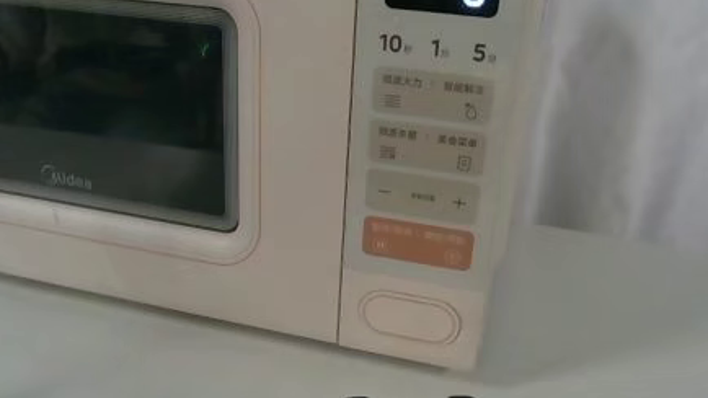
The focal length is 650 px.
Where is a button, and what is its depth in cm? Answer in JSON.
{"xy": [411, 310], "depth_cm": 35.6}
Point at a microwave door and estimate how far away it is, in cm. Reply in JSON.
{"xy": [53, 118], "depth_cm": 37.3}
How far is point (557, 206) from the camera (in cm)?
68.2
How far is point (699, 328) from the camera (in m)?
0.45
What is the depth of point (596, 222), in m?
0.68
